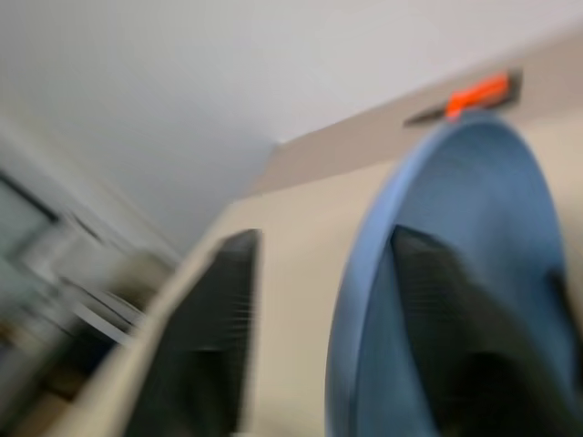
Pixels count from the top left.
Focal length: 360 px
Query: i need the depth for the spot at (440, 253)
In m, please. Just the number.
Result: 0.077
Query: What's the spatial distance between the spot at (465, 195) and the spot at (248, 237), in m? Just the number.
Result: 0.104
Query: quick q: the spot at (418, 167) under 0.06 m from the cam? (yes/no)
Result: No.
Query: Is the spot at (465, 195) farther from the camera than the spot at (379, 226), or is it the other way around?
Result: spot at (465, 195)
